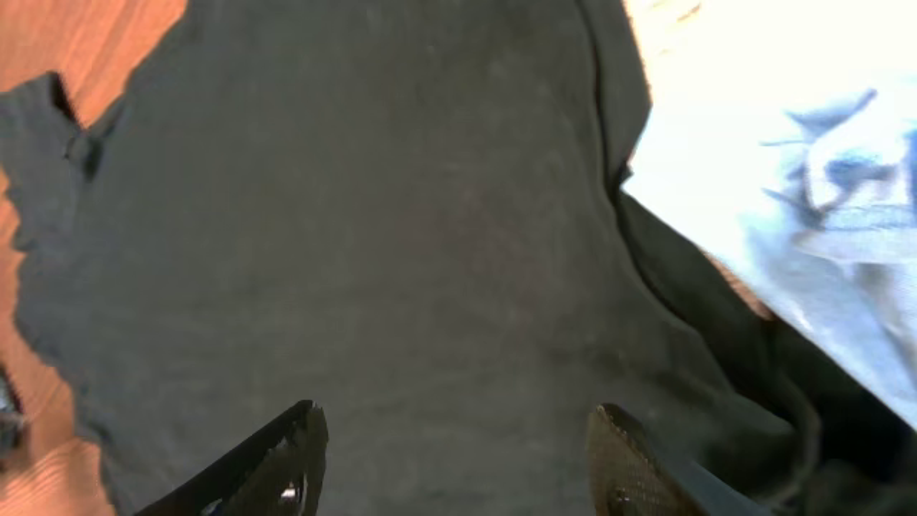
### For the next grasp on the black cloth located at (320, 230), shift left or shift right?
left

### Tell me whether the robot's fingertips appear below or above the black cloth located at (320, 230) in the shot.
below

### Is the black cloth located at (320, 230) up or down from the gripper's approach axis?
down

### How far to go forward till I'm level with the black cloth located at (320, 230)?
~17.7cm

